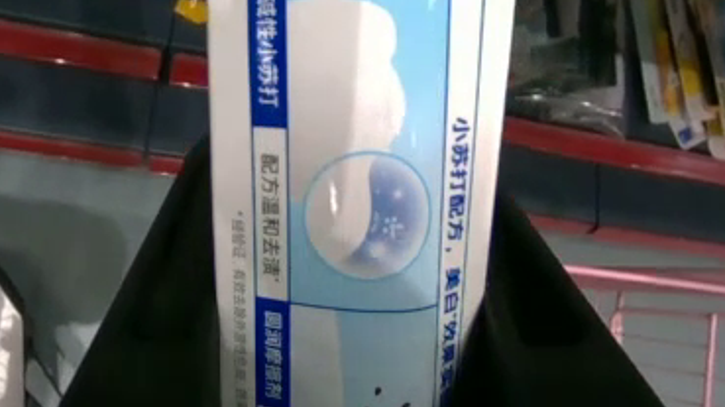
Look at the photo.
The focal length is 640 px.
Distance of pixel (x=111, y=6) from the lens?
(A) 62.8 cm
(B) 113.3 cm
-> A
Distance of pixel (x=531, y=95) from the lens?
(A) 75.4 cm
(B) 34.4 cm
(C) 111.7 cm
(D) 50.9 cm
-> A
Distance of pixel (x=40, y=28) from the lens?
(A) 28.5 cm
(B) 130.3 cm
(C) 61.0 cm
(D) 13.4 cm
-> C
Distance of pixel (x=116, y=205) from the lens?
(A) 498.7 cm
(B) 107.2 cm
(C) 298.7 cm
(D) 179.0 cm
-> B
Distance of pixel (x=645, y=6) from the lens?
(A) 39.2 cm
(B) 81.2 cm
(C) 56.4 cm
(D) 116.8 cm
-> B
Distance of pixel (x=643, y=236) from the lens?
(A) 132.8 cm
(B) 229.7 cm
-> A
